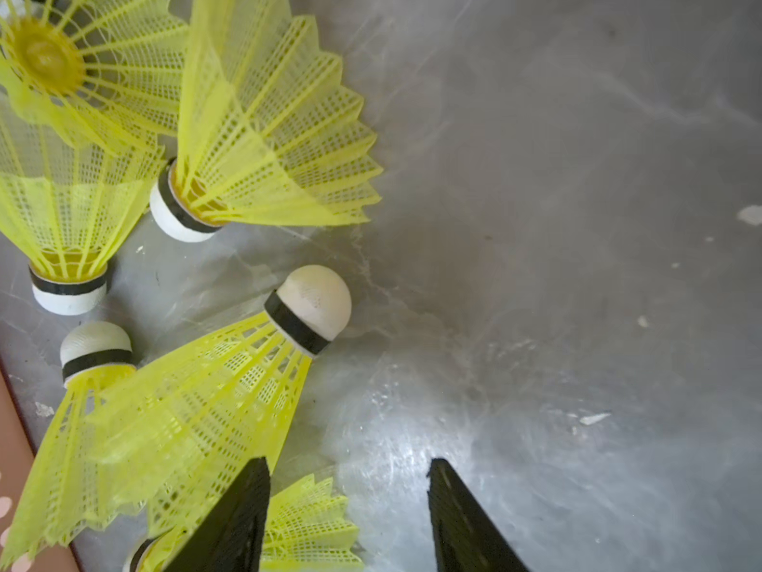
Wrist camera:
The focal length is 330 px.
In the plane normal to the approach direction, the tool must move to align with the neon yellow-green plastic shuttlecock @ 201,413 by 4.5 cm to the left and 1.0 cm up.
The axial distance from the jaws to the neon yellow-green plastic shuttlecock @ 201,413 is 1.3 cm.
